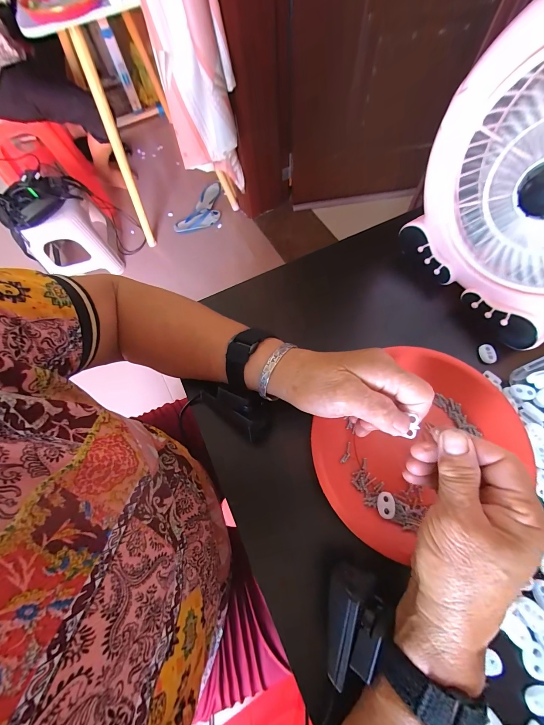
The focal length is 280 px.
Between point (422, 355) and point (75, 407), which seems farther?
point (422, 355)

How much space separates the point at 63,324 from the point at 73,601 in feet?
0.64

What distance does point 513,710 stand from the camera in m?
0.22

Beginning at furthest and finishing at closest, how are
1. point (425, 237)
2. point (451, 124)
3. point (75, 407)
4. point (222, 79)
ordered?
1. point (222, 79)
2. point (425, 237)
3. point (451, 124)
4. point (75, 407)

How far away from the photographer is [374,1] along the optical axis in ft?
2.70

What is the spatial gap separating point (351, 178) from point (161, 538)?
1764 mm

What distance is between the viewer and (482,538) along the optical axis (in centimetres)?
16.6

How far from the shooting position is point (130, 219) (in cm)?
141.3

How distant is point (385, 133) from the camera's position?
1.28 metres

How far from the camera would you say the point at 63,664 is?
151mm

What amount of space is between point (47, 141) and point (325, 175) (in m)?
1.26

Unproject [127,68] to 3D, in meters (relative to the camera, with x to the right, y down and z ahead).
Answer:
(-0.873, -1.780, 1.713)

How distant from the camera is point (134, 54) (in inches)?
60.99

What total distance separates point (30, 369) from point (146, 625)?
0.20 metres

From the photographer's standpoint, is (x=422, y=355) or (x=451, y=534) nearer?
(x=451, y=534)

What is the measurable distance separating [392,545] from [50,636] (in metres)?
0.24

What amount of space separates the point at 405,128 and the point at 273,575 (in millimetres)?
1690

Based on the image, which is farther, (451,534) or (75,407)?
(75,407)

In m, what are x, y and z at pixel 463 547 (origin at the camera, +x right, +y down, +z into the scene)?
(0.113, 0.110, 0.168)

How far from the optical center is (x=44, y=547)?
174 mm

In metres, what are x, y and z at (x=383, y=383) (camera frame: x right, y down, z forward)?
(0.080, 0.015, 0.204)

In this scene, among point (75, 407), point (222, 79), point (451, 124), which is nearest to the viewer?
point (75, 407)

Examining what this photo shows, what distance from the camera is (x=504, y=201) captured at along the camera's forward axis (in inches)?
10.53
